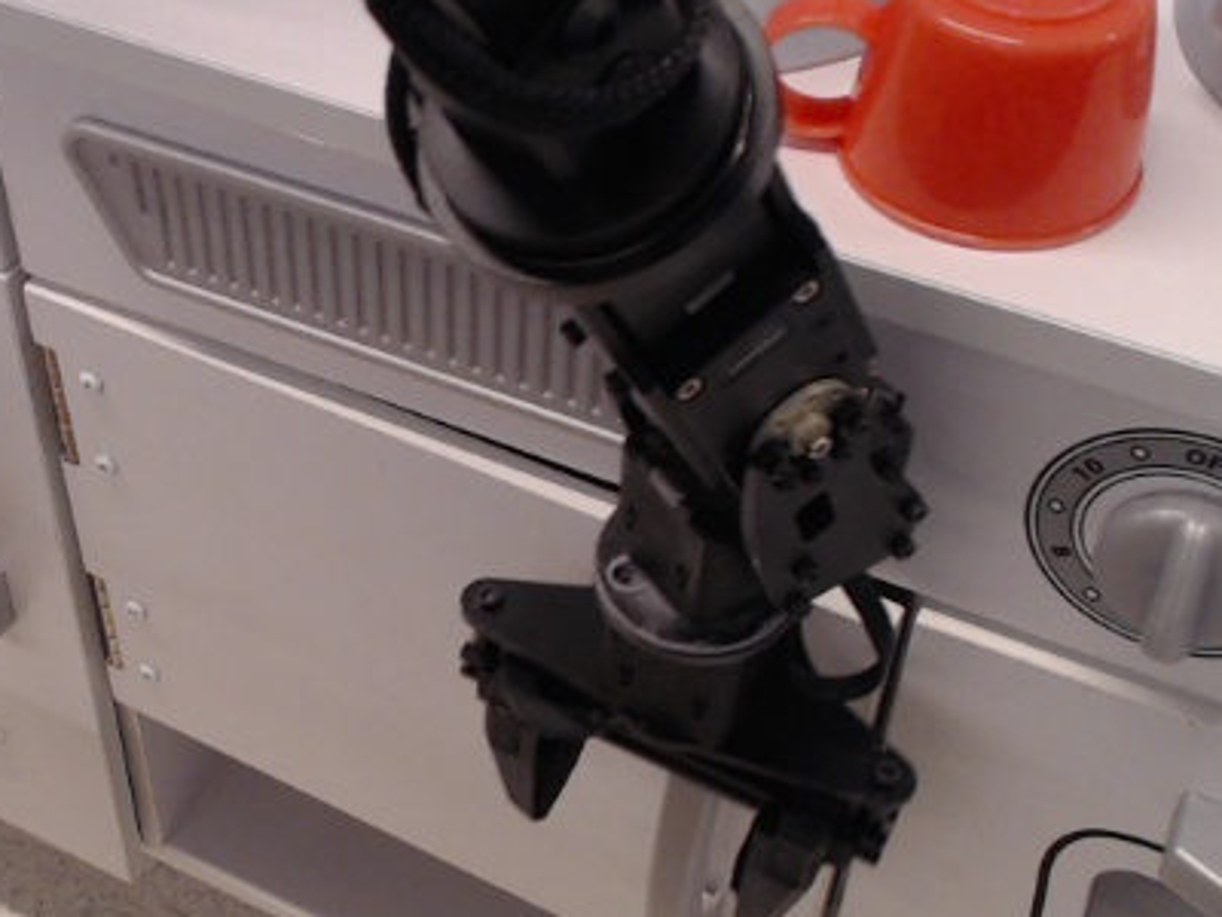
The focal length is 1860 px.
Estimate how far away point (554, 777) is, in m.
0.45
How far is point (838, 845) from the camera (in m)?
0.40
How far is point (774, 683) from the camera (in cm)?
39.5
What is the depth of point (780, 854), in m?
0.39
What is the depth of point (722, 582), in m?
0.34
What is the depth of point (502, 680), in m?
0.42
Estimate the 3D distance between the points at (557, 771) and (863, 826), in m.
0.08
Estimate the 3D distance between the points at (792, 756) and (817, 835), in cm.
1.9
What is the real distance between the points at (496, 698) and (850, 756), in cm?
7.8
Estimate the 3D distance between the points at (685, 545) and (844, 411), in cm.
4.6
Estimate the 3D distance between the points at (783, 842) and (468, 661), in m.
0.08
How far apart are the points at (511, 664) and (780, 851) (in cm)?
7.0
